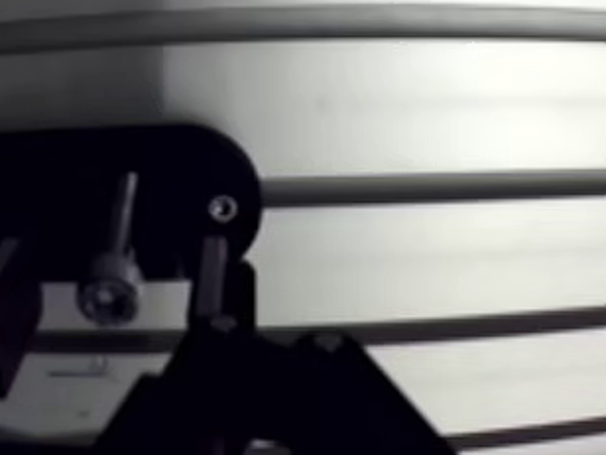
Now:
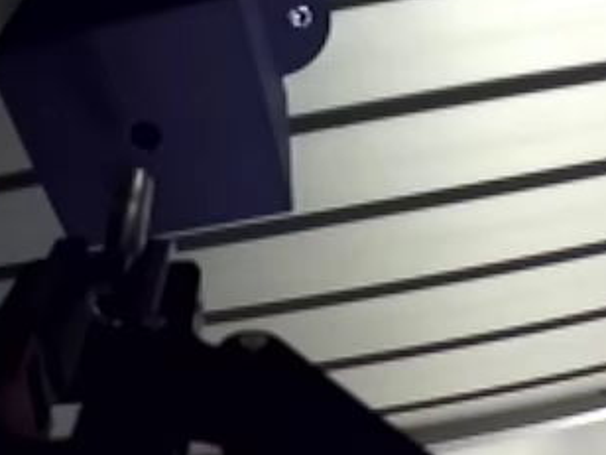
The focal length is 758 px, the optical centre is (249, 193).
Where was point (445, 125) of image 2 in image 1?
out of view
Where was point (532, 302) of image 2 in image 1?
out of view
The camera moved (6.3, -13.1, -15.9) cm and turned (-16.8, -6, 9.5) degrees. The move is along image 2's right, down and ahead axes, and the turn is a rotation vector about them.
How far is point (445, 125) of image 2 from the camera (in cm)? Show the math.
In image 1: out of view, so can't triangulate
Depth ~ 29.8 cm
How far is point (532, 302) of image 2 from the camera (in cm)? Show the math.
In image 1: out of view, so can't triangulate
Depth ~ 36.2 cm
